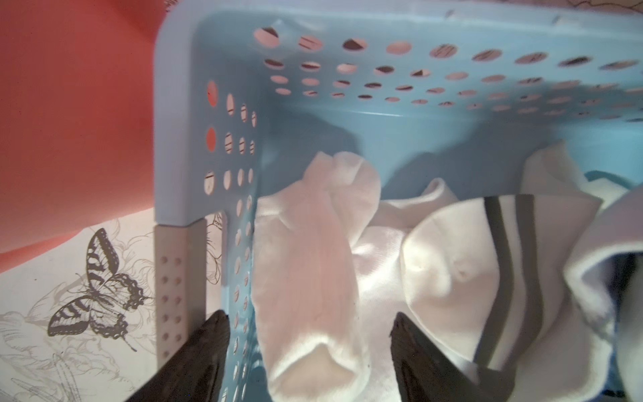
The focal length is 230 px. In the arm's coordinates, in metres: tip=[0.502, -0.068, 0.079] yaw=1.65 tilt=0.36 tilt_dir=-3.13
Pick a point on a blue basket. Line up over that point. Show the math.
Blue basket: at (174, 121)
Going straight down, the gripper lands at: (310, 324)
Offset right in the image ~ -0.040 m
Offset up in the image ~ 0.074 m
Image right, in the arm's axes = (cos(yaw), sin(yaw)) = (cos(1.65), sin(1.65)) = (-0.079, 0.997)
Image up, in the arm's axes = (-sin(yaw), cos(yaw)) = (-0.997, -0.079)
Move = offset right * image right + offset up * image up = -0.040 * (-0.079, 0.997) + 0.074 * (-0.997, -0.079) = (-0.071, -0.046) m
Goal = tip + move = (0.502, -0.068) + (-0.071, -0.046) = (0.431, -0.114) m
Distance to move = sqrt((-0.071)**2 + (-0.046)**2) = 0.085 m
Lined up to begin with (within 0.02 m)? 0.085 >= 0.02, so no
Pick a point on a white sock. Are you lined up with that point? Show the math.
White sock: at (306, 244)
Going straight down, the gripper lands at: (310, 324)
Offset right in the image ~ -0.002 m
Offset up in the image ~ 0.027 m
Image right, in the arm's axes = (cos(yaw), sin(yaw)) = (cos(1.65), sin(1.65)) = (-0.079, 0.997)
Image up, in the arm's axes = (-sin(yaw), cos(yaw)) = (-0.997, -0.079)
Move = offset right * image right + offset up * image up = -0.002 * (-0.079, 0.997) + 0.027 * (-0.997, -0.079) = (-0.027, -0.004) m
Goal = tip + move = (0.502, -0.068) + (-0.027, -0.004) = (0.475, -0.072) m
Distance to move = sqrt((-0.027)**2 + (-0.004)**2) = 0.027 m
Lined up (within 0.02 m)? 0.027 >= 0.02, so no
